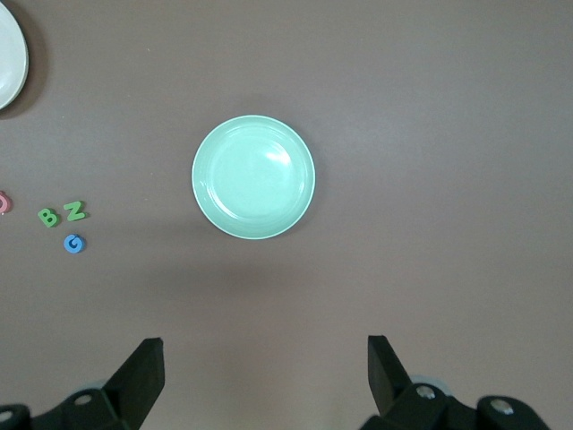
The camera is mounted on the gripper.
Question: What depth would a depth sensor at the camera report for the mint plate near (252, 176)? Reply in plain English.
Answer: About 57.6 cm.

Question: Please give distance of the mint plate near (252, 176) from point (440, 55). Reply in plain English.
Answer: Just about 35.8 cm.

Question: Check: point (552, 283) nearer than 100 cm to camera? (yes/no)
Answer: yes

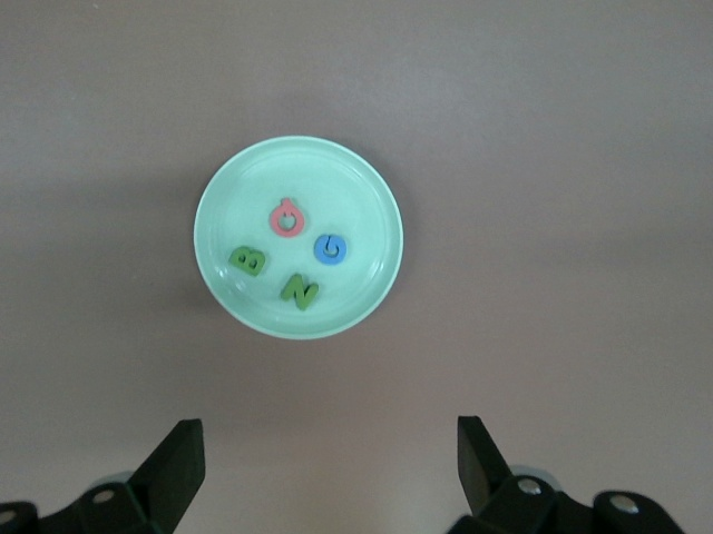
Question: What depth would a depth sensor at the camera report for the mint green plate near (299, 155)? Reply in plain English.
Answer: About 40.6 cm.

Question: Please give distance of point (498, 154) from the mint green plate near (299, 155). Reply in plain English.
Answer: Just about 19.5 cm.

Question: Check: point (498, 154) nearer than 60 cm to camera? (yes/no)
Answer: yes

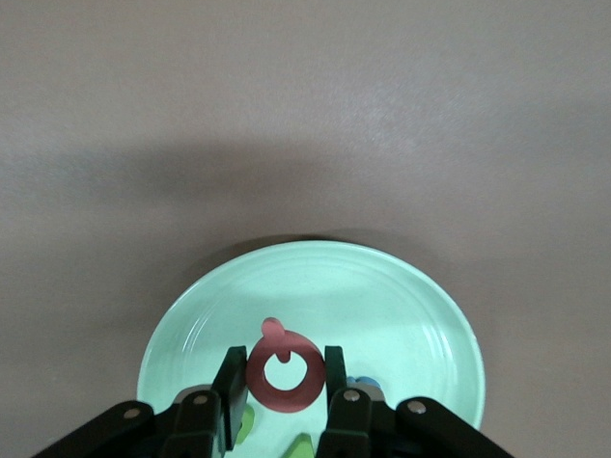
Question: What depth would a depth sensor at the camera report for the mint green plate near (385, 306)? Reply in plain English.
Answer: About 22.2 cm.

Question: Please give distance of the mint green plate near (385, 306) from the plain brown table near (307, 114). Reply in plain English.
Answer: Just about 12.0 cm.

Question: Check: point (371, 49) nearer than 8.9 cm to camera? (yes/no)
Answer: no

